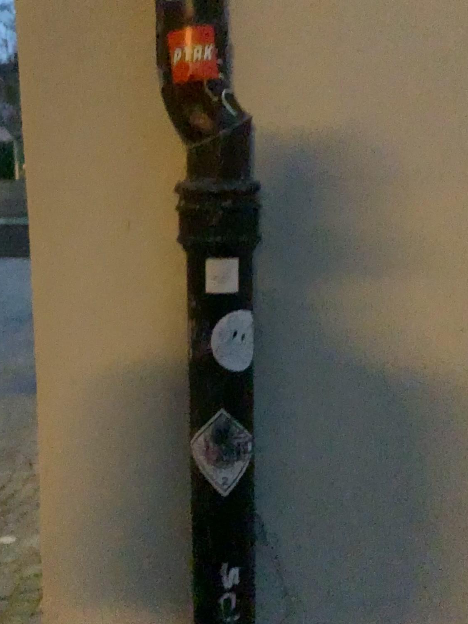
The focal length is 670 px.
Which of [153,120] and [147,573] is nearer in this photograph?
[153,120]

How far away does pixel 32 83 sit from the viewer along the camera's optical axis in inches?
40.9

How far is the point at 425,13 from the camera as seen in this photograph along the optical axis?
0.95 meters

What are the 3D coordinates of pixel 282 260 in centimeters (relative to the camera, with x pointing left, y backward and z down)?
(-8, -106, -8)

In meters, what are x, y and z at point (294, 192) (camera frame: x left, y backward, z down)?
(-0.09, -1.03, -0.19)

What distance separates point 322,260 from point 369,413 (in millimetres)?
259

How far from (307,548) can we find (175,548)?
0.73 feet

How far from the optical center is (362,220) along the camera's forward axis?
3.38 ft

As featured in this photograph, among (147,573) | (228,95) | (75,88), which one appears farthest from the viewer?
(147,573)

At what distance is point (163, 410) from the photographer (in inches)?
43.8

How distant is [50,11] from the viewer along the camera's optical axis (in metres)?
1.00

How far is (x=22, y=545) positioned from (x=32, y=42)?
2.53 metres

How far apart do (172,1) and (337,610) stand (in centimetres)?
101

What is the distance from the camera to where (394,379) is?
3.53ft

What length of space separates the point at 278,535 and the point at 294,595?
0.11 metres

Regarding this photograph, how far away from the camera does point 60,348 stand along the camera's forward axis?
3.63 ft

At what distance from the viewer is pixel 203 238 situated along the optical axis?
0.94m

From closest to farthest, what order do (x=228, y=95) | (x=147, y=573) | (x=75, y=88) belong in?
1. (x=228, y=95)
2. (x=75, y=88)
3. (x=147, y=573)

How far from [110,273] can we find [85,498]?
0.39 metres

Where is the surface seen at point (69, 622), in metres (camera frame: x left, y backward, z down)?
(0.29, -1.20, 0.54)

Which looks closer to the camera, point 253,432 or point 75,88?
point 75,88

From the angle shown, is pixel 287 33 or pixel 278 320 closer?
pixel 287 33

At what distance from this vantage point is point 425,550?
1.13 m
